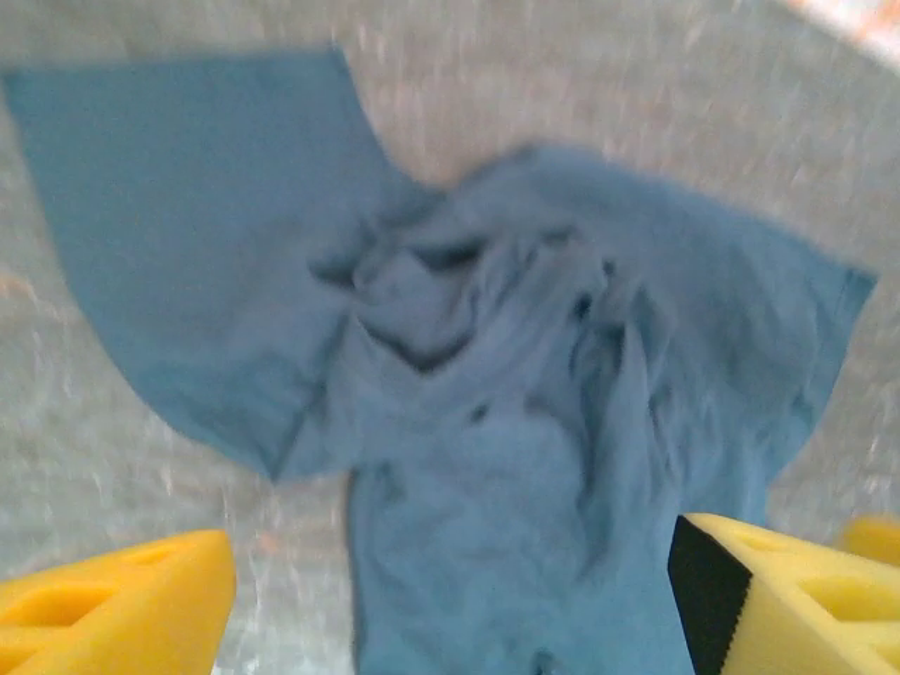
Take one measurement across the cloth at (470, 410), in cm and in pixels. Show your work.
Actual size ≈ 44.6 cm
Opposite edges: (56, 246), (749, 521)
Size in pixels = √((749 − 56)² + (521 − 246)²) = 746 px
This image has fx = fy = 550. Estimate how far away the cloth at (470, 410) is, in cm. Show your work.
Depth = focal length × actual size / size in pixels = 550 × 44.6 / 746 = 32.9 cm
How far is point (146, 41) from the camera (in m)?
0.303
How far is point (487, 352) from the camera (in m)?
0.325
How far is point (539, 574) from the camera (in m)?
0.325
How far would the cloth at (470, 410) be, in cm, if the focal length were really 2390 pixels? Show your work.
Depth = focal length × actual size / size in pixels = 2390 × 44.6 / 746 = 142.9 cm
